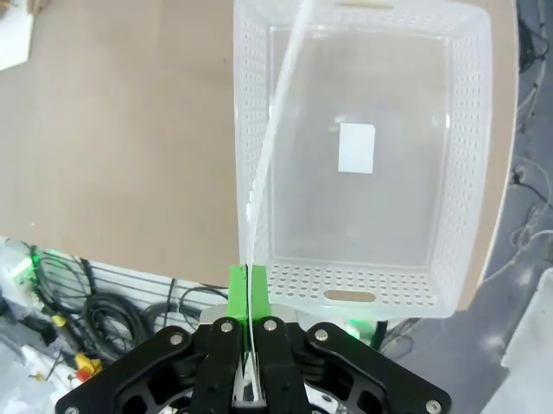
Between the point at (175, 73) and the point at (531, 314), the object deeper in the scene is the point at (531, 314).
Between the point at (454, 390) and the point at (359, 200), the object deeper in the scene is the point at (454, 390).
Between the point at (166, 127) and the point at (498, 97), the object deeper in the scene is the point at (166, 127).
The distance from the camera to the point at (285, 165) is 13 inches.
